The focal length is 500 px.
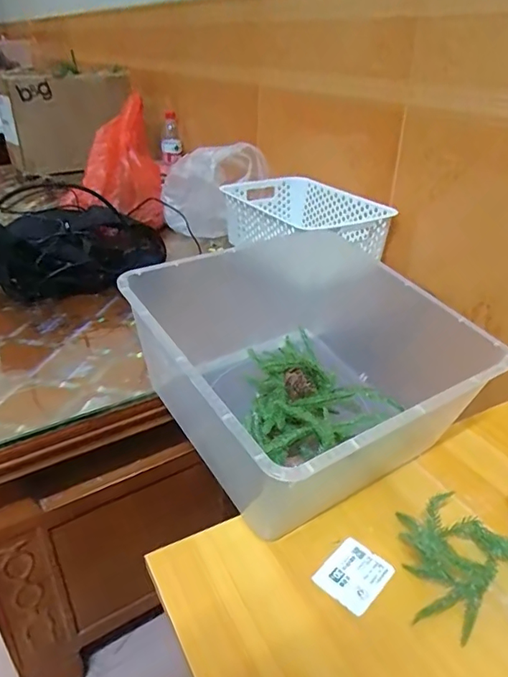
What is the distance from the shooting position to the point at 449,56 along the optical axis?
2.385 feet

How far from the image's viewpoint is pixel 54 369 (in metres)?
0.655

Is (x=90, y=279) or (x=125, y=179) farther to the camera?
(x=125, y=179)

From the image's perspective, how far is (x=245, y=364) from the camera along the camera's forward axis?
25.75 inches

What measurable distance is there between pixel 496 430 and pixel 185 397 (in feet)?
1.270

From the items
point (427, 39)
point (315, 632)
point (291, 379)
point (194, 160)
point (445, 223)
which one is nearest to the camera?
point (315, 632)

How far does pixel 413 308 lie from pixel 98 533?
1.851ft

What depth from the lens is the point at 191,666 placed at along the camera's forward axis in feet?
1.200

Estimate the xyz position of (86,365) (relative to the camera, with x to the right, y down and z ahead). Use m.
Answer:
(-0.221, 0.036, 0.662)

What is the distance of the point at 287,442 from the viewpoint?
50.3 cm

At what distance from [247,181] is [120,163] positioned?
0.301 meters

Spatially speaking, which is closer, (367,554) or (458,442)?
(367,554)

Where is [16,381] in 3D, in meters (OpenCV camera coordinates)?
(-0.295, 0.054, 0.623)

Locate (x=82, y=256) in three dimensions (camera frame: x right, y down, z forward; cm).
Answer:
(-29.2, -14.0, 85.5)

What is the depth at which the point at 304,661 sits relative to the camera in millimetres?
372

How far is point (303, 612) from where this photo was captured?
40.6 cm

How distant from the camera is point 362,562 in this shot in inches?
17.48

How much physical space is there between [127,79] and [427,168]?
59.75 inches

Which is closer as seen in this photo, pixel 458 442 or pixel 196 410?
pixel 458 442

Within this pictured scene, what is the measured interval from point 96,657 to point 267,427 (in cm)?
63.1

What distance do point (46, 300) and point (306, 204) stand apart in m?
0.582

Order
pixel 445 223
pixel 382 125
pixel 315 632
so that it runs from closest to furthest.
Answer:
pixel 315 632 < pixel 445 223 < pixel 382 125

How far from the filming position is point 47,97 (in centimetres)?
161.5
